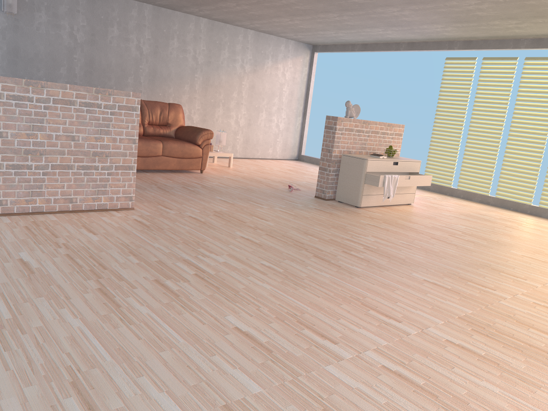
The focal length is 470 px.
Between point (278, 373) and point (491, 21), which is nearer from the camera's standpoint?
point (278, 373)

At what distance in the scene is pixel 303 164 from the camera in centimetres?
1000

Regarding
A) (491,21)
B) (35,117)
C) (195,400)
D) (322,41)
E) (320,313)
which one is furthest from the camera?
(322,41)

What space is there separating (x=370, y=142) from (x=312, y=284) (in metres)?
3.73

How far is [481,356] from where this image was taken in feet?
7.64

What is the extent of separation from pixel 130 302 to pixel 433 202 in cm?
552

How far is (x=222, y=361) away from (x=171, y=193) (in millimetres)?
3546

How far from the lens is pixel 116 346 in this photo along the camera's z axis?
2014 mm

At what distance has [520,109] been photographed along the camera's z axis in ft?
22.9

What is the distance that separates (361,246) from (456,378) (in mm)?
2004

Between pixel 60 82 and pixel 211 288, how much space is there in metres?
5.70

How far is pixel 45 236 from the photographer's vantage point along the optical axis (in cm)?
333

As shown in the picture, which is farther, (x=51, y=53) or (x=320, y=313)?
(x=51, y=53)

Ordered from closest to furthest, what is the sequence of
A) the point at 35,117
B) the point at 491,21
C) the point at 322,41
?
the point at 35,117
the point at 491,21
the point at 322,41

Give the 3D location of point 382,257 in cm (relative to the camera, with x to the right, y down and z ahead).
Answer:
(87, 42, 382)

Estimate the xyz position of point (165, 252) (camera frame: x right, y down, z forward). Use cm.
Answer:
(-75, 33, 329)

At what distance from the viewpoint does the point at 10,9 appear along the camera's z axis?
6.35m

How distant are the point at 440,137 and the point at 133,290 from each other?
21.8 feet

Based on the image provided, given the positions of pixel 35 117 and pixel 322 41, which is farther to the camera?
pixel 322 41

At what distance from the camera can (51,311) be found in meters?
2.26

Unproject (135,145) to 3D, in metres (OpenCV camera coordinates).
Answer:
(-1.24, -0.53, 4.25)

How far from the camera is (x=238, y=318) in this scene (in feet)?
7.94

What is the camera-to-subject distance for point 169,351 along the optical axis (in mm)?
2026
